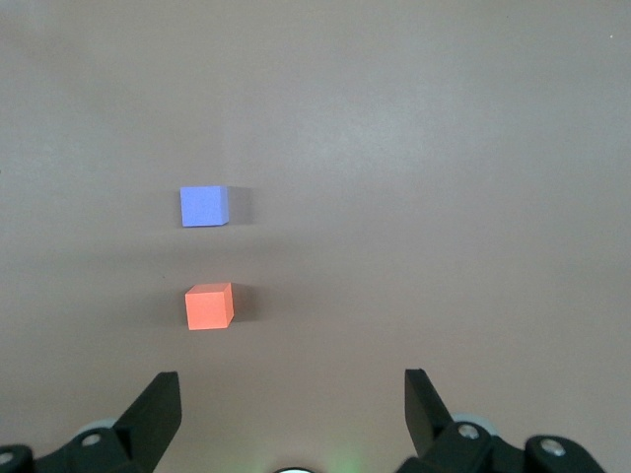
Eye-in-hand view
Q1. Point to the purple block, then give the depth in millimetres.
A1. x=204, y=206, 582 mm

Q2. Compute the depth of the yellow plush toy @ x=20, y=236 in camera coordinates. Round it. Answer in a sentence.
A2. I can't spot any yellow plush toy.

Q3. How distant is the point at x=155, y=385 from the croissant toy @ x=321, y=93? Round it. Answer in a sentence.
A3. I can't tell, because I don't see any croissant toy.

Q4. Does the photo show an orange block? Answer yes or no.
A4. Yes

